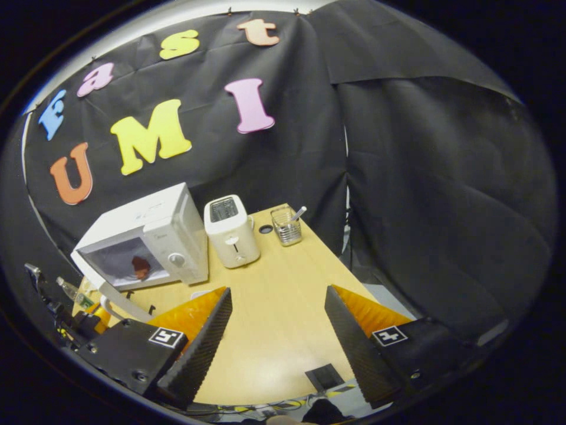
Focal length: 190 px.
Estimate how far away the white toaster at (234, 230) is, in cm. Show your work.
Physical size ≈ 12.8 cm
Edges: (209, 239), (253, 224)
Apparent size = √((253 − 209)² + (239 − 224)²) = 46 px
Depth = focal length × physical size / apparent size = 190 × 12.8 / 46 = 52.9 cm
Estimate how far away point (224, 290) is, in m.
0.137
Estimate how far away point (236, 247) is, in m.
0.503
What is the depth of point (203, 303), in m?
0.113
